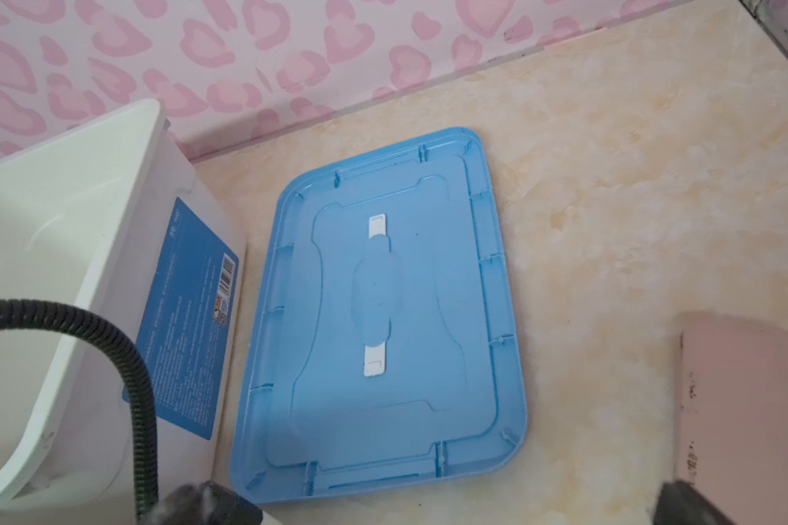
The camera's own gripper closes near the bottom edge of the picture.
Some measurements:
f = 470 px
<question>Left/right offset of the pink case at (740, 439) with respect to the end effector? [cm]</question>
<answer>18.1cm to the right</answer>
<question>What's the forward offset of the pink case at (740, 439) from the fingertips along the tool axis? [cm]</question>
<answer>around 12.8cm</answer>
